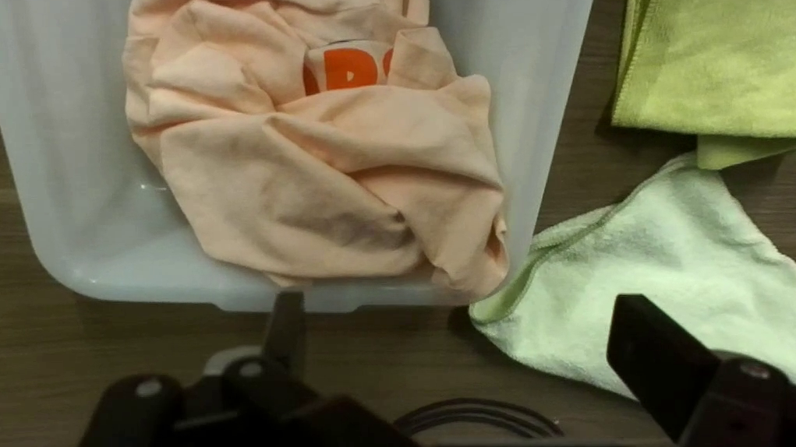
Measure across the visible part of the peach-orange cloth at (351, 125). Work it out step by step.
Real span ≈ 20.6 cm
Endpoints: (131, 125), (488, 125)
Apparent span = 488 - 131 = 357 px
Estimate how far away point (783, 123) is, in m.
0.335
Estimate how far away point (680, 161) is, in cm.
39.6
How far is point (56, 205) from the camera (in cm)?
30.0
